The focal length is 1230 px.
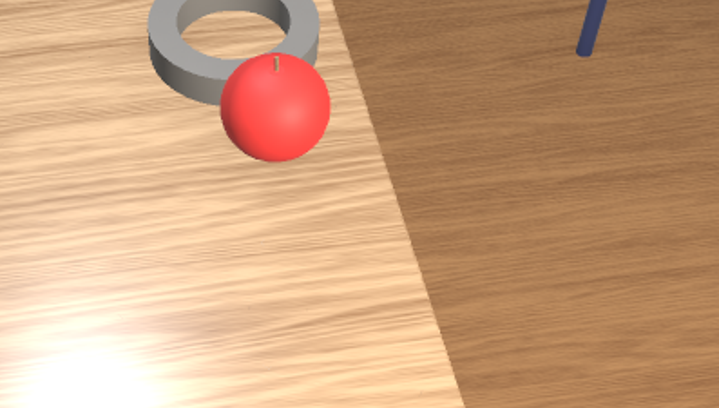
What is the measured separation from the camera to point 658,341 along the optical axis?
1.841 metres

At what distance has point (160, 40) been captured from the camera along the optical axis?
79.6 cm

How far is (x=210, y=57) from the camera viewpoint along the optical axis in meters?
0.789

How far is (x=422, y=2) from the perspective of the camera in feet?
7.529

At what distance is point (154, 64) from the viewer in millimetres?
808

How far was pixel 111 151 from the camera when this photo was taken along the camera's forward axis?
29.99 inches

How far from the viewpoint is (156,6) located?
818mm

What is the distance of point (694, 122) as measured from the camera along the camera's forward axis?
7.019 ft

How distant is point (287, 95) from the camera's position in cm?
72.3

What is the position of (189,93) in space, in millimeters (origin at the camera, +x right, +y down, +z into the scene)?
(-110, -72, 794)
